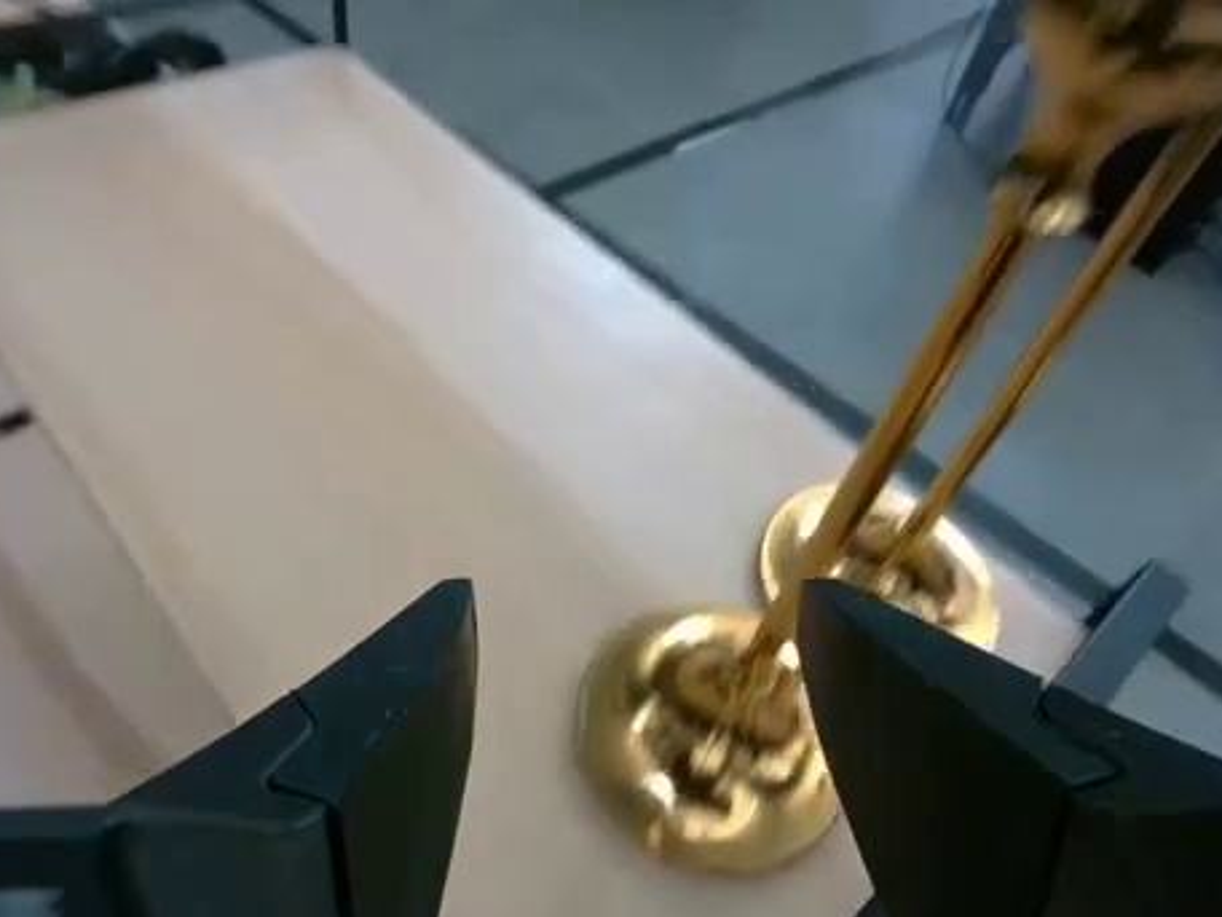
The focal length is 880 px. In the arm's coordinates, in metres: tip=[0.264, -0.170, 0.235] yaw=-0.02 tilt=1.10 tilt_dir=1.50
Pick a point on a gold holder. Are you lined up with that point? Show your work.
Gold holder: at (700, 754)
Where the gripper would land if it went straight down: (581, 886)
Error right in the image ≈ 0.025 m
Error up in the image ≈ 0.023 m
Image right, in the arm's axes = (cos(yaw), sin(yaw)) = (cos(-0.02), sin(-0.02)) = (1.000, -0.020)
Image up, in the arm's axes = (-sin(yaw), cos(yaw)) = (0.020, 1.000)
Move = error right · image right + error up · image up = 0.025 · (1.000, -0.020) + 0.023 · (0.020, 1.000) = (0.025, 0.022) m
Goal = tip + move = (0.264, -0.170) + (0.025, 0.022) = (0.289, -0.148) m
Length of the move = √(0.025² + 0.022²) = 0.033 m
Lined up (within 0.02 m)? 0.033 ≥ 0.02, so no
